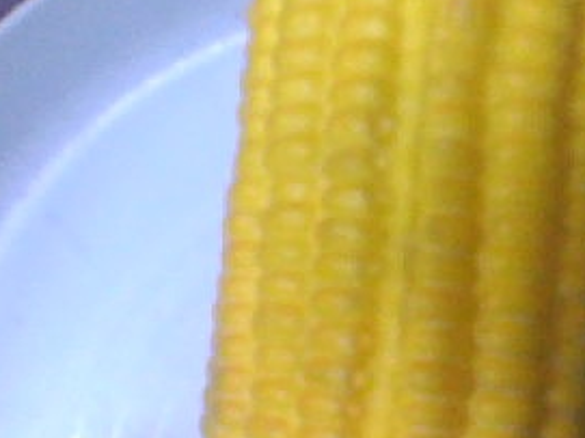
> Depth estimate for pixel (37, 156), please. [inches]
Approximately 7.0 inches
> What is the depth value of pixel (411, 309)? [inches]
Approximately 4.4 inches
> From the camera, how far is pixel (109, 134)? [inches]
Approximately 7.0 inches
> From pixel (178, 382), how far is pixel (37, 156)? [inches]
Approximately 1.8 inches
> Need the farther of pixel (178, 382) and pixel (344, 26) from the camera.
Pixel (178, 382)
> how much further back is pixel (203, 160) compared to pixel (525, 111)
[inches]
Approximately 2.5 inches
